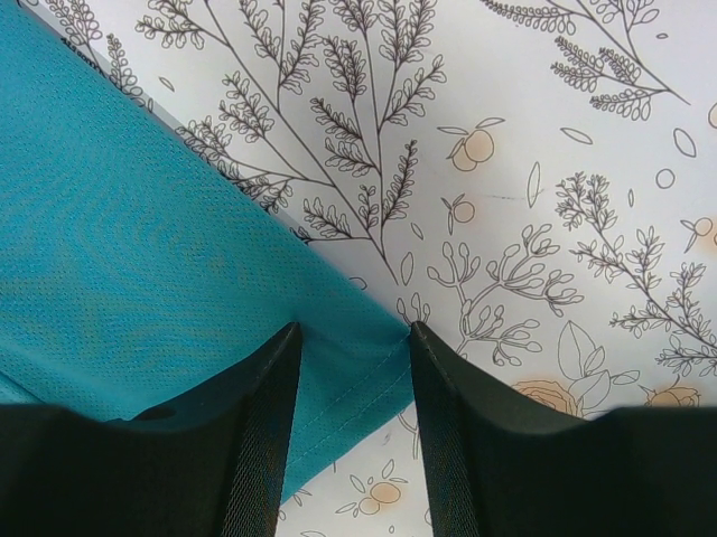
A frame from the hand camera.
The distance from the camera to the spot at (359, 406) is 16.3 cm.
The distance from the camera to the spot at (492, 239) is 14.3 cm.
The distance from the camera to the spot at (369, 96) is 12.6 cm.
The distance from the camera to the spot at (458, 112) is 12.9 cm.
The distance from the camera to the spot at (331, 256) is 14.4 cm.
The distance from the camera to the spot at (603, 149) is 13.3 cm.
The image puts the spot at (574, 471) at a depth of 4.1 cm.
